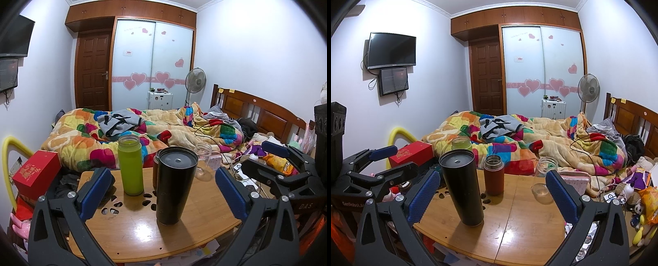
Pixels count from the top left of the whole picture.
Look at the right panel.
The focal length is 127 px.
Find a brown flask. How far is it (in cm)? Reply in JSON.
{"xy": [494, 175], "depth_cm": 34.1}
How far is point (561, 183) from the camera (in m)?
0.085
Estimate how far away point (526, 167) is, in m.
0.635
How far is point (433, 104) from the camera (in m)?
1.820
